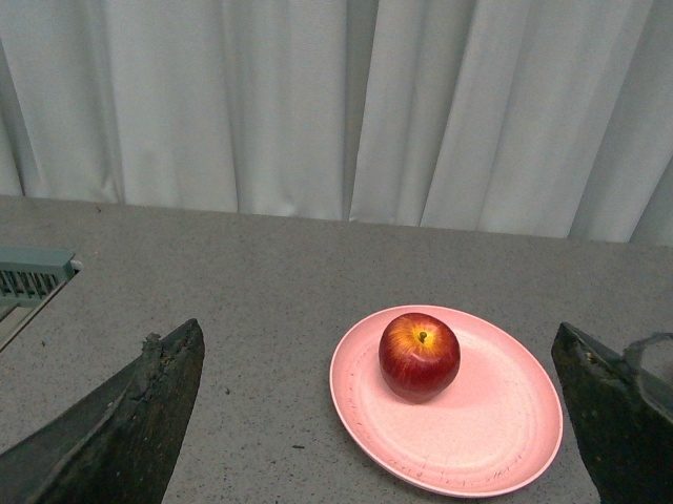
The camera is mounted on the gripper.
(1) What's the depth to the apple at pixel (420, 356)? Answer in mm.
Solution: 387
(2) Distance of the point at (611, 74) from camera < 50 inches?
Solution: Yes
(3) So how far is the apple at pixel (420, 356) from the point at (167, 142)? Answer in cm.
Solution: 54.7
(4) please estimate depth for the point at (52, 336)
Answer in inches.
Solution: 18.8
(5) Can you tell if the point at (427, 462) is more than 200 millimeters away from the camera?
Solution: Yes
